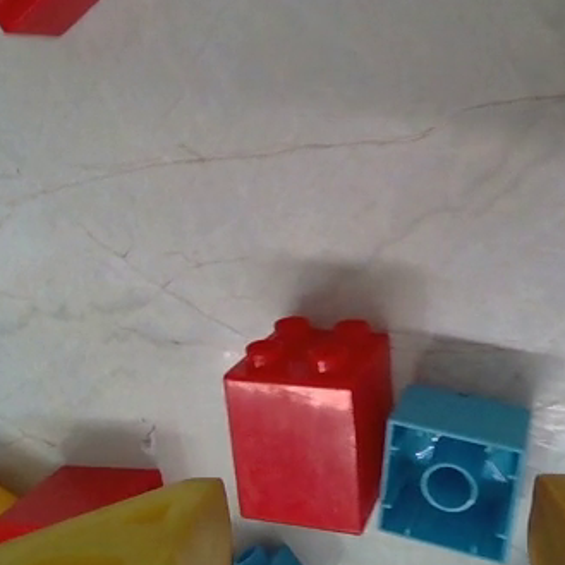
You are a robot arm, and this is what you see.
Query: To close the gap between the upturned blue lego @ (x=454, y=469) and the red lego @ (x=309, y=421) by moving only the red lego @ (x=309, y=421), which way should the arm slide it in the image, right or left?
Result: right
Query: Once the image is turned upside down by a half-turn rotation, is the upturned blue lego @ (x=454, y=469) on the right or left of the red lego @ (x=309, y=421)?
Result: left
